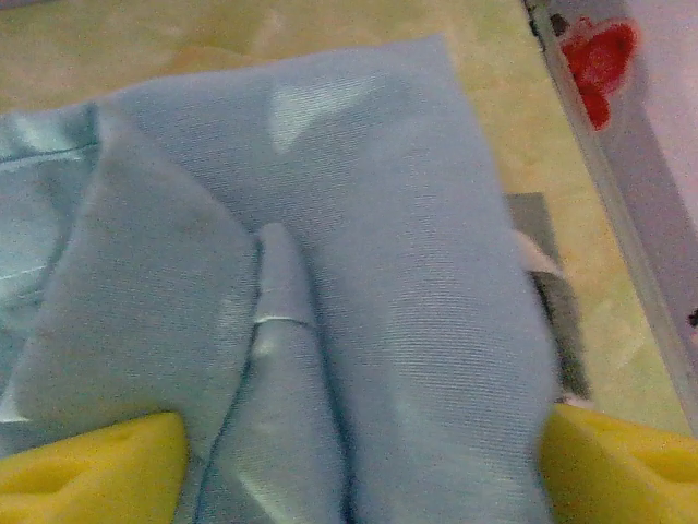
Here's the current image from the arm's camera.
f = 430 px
[request] Camera-to-surface at [303, 79] range (metres)?
[reply] 0.104 m
[request] How far away from the viewer does the surface at [146, 504] sit (metres)?
[reply] 0.078 m
[request] Is the surface at [63, 350] farther from the camera than the surface at [259, 135], or is it the other way around?
[reply] the surface at [259, 135]
